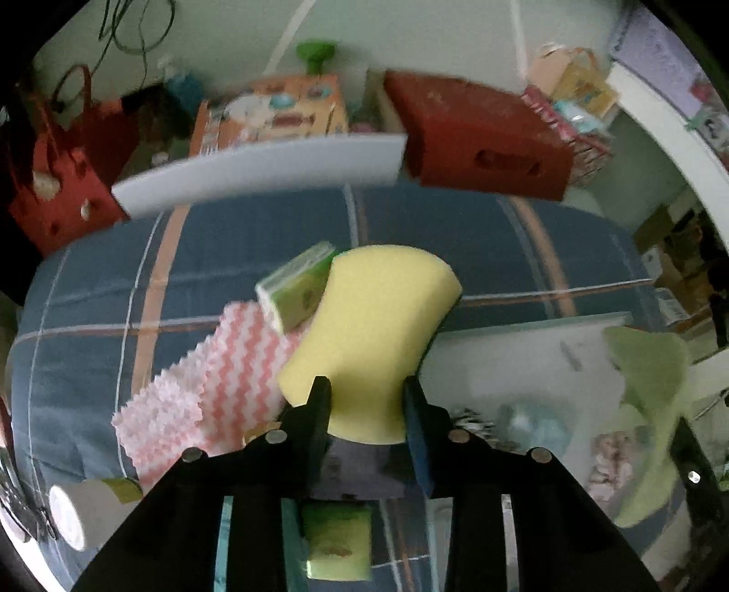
### Is the distance from the camera to the green tissue pack at (296,291) smaller than the distance from the camera to the blue plaid bed cover at (227,237)? Answer yes or no.
yes

### Is the pink zigzag cloth at (210,387) at a shallower depth than the white board at (259,173)? Answer yes or no.
yes

### How far does the pink zigzag cloth at (210,387) sit from the green tissue pack at (296,291) (cm)?
10.0

### What's the camera's distance to the surface at (548,150) (cm)?
35.1

### Let me know the depth of the yellow sponge at (377,328). (Unit: cm)
13.1

### How far does the surface at (228,227) lie from the point of view of this shot (cm)?
25.9

### How far is the surface at (558,327) from me, looking through this camera (cm)?
23.8

### distance from camera to the surface at (274,300) (cm)?
17.4

